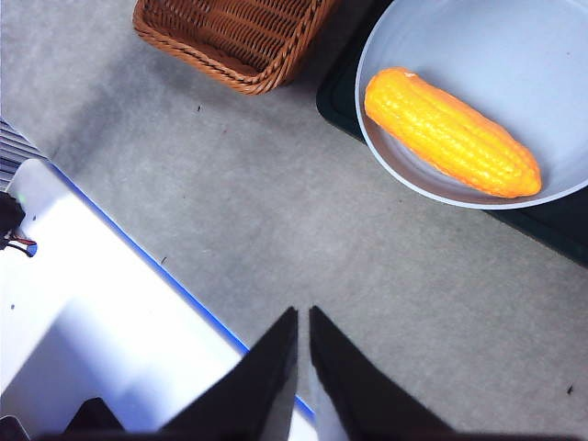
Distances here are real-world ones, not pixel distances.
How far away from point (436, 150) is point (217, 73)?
7.52 inches

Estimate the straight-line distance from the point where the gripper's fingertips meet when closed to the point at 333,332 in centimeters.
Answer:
2.3

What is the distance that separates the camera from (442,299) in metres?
0.302

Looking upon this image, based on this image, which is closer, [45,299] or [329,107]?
[329,107]

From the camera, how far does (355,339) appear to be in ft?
1.056

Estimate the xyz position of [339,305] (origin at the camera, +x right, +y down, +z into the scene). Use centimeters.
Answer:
(3.1, 6.9, 33.2)

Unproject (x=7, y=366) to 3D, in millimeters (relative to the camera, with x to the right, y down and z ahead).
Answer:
(-332, 166, 467)

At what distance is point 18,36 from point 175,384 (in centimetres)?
54.6

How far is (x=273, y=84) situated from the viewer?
1.086 feet

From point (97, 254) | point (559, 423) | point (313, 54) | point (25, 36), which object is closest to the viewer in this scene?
point (559, 423)

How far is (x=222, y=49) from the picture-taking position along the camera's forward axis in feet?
1.368

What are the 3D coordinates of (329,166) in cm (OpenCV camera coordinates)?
(2.4, -4.6, 35.9)

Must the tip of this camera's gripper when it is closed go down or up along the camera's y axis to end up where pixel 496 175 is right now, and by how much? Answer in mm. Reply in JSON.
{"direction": "up", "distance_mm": 58}

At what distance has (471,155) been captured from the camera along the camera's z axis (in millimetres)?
270

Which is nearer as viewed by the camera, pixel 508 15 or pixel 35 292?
pixel 508 15

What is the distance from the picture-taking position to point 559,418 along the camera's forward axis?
262 mm

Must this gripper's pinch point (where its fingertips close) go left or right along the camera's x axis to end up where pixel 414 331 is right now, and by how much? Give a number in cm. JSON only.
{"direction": "right", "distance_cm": 8.3}

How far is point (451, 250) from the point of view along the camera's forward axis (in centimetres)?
30.7

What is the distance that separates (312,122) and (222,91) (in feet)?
0.364

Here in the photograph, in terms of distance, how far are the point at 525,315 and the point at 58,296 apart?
45.2cm

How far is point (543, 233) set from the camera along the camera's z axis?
0.919 feet

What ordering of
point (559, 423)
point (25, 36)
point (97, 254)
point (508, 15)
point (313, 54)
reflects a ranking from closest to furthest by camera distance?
point (559, 423) < point (508, 15) < point (313, 54) < point (97, 254) < point (25, 36)

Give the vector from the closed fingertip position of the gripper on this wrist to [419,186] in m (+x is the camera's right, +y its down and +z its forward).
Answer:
(0.084, -0.053, 0.174)

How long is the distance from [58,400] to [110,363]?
0.080 metres

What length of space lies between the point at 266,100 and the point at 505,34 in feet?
0.679

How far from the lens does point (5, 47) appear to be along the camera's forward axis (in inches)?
23.52
